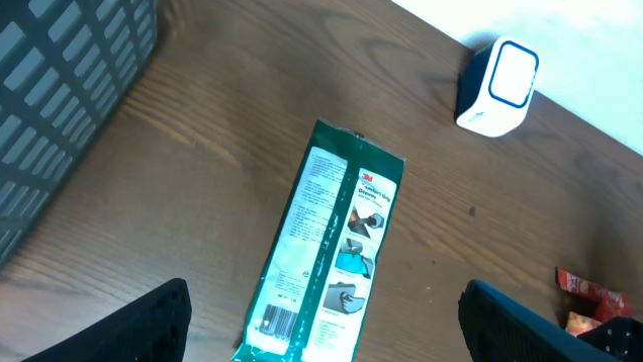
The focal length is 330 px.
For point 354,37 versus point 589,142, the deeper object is point 589,142.
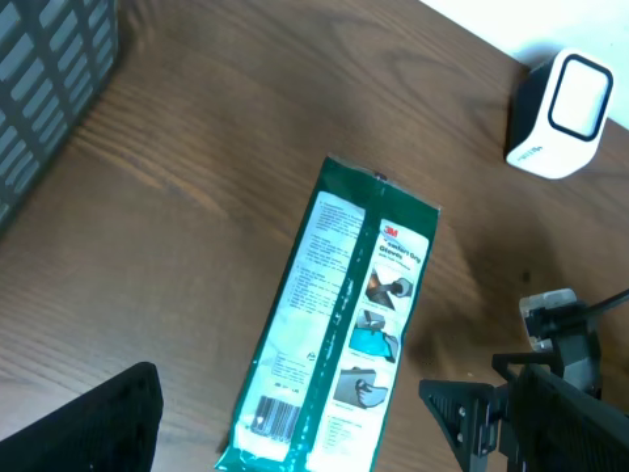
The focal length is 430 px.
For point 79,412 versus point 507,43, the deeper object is point 507,43.
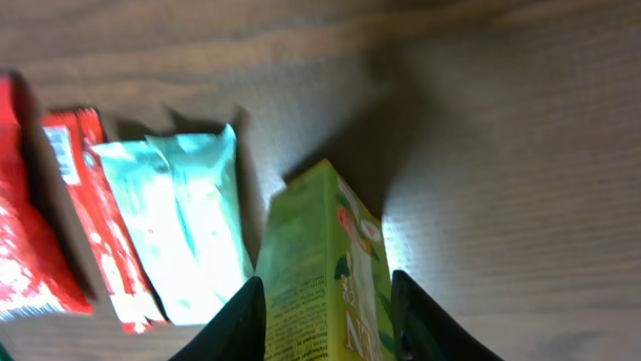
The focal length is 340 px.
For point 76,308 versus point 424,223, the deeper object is point 76,308.
